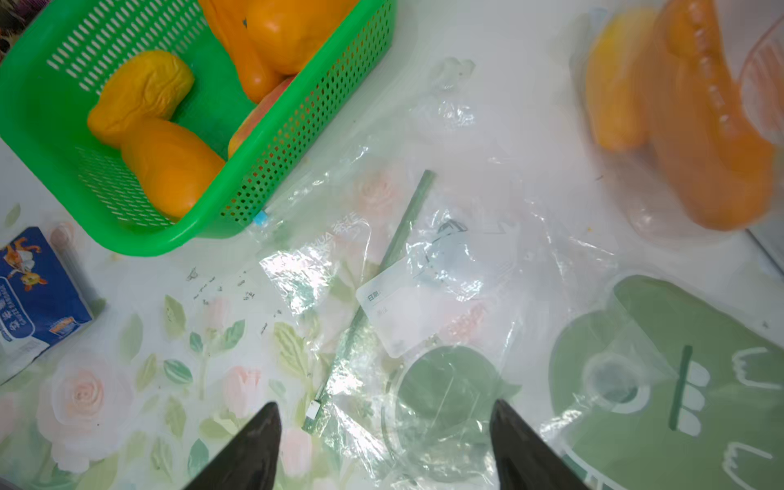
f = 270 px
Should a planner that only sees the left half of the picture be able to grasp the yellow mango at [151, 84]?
Yes

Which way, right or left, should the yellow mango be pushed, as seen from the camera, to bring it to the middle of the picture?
Right

